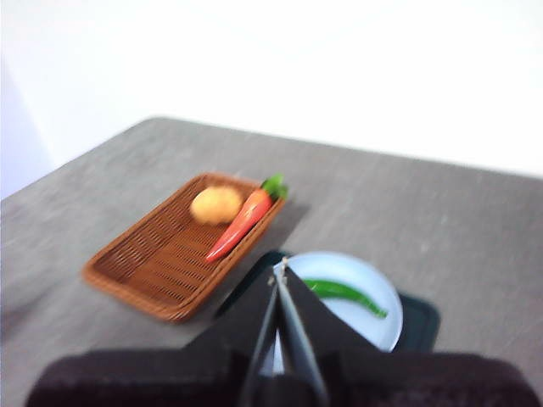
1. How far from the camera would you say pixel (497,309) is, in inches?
19.5 inches.
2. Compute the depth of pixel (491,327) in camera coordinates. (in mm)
Around 476 millimeters.
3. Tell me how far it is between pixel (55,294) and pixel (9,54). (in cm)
~103.5 centimeters
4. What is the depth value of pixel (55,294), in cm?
About 58.6 centimeters from the camera.
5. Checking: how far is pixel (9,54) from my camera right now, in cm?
123.0 centimeters or so.
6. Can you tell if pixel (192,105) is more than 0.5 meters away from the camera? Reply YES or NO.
YES
